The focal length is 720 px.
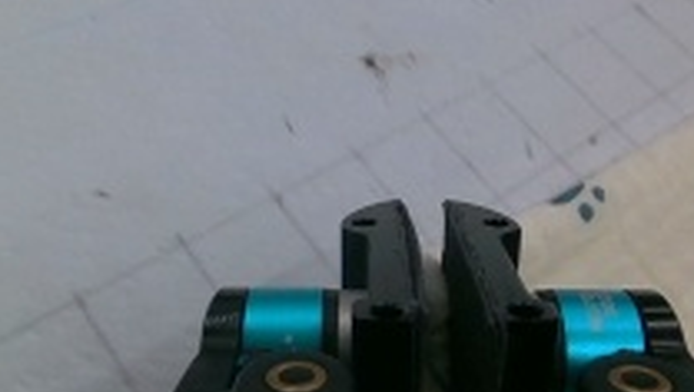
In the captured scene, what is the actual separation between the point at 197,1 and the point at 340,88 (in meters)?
0.038

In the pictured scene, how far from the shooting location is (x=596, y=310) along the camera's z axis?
8.0cm

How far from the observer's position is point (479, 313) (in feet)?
0.269

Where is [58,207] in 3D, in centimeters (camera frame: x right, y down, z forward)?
(-5.0, 0.2, 12.6)

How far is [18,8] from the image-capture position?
149mm

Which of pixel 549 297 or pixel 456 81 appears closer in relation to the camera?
pixel 549 297

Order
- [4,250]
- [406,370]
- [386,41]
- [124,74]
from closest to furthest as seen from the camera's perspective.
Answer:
[406,370] → [4,250] → [124,74] → [386,41]

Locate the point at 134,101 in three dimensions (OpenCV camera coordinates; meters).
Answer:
(-0.042, -0.018, 0.142)

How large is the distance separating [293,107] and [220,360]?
0.259ft

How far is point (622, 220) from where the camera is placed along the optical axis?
0.473 feet

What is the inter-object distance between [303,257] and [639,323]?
0.066 m

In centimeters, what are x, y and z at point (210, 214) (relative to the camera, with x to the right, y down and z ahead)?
(-2.5, 0.3, 13.1)

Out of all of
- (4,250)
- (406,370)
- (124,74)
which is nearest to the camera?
(406,370)

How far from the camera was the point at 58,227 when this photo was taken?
124 mm

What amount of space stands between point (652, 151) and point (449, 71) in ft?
0.159

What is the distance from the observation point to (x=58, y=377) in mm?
110

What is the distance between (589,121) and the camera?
165 mm

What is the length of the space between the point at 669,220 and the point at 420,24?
0.071 metres

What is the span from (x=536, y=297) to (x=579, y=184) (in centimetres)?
7.3

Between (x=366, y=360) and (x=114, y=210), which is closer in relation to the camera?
(x=366, y=360)

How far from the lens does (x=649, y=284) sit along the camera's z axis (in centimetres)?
13.3

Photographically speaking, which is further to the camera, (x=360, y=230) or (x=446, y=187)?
(x=446, y=187)

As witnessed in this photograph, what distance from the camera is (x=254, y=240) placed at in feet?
0.428
